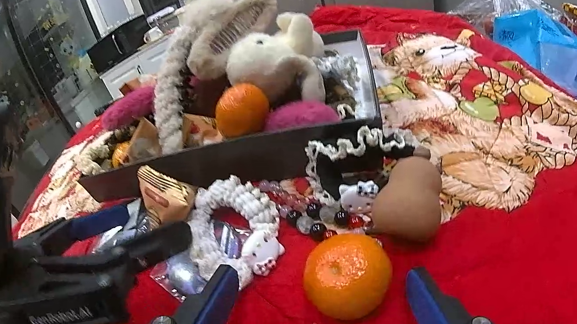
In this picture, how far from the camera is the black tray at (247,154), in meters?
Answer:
0.169 m.
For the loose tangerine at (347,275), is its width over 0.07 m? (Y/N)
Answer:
N.
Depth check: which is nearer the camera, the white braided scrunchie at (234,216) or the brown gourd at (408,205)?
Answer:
The brown gourd.
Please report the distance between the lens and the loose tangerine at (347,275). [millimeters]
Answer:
101 mm.
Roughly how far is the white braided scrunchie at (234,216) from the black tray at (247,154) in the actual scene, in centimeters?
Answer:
4.1 cm.
